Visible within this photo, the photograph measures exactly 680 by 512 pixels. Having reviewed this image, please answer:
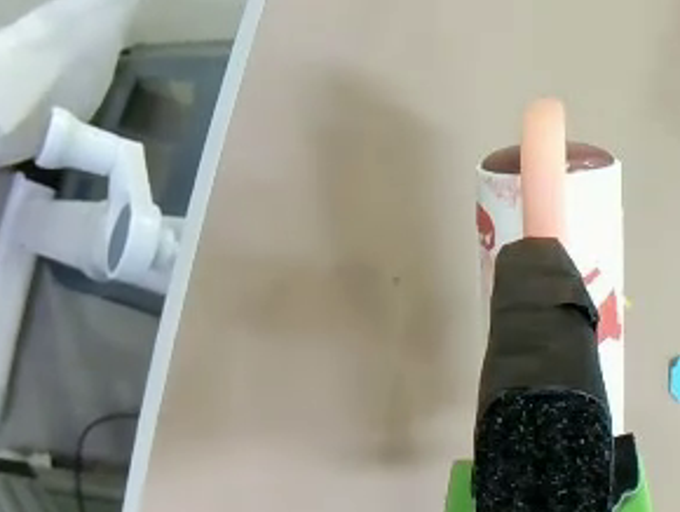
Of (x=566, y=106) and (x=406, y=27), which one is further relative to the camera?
(x=566, y=106)

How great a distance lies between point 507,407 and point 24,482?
0.95 metres

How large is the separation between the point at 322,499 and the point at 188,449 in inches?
2.18

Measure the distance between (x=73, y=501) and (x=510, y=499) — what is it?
969 millimetres

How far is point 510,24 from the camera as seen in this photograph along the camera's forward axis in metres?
0.33

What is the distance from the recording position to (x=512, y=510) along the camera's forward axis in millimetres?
113

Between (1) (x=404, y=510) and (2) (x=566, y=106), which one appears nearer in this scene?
(1) (x=404, y=510)

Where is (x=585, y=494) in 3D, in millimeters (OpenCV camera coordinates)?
(33, 33, 112)

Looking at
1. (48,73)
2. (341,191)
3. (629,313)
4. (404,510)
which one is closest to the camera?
(341,191)

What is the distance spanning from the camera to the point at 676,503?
1.334ft

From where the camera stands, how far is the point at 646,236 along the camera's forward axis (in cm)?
37.6

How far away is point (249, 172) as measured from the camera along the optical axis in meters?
0.28

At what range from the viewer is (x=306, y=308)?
0.950 feet

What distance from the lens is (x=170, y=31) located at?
1165 millimetres

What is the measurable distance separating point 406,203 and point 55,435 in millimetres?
942

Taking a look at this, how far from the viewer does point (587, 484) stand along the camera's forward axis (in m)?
0.11

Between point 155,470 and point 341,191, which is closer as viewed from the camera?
point 155,470

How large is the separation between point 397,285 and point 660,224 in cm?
15.1

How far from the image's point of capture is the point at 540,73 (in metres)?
0.34

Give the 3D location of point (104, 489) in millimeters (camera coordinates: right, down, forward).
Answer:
(-300, 288, 1016)

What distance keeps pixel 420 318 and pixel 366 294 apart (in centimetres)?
2.6

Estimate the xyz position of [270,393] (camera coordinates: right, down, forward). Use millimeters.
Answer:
(-24, 46, 284)

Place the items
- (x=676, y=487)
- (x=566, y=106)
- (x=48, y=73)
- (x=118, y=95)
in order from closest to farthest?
(x=566, y=106) → (x=676, y=487) → (x=48, y=73) → (x=118, y=95)
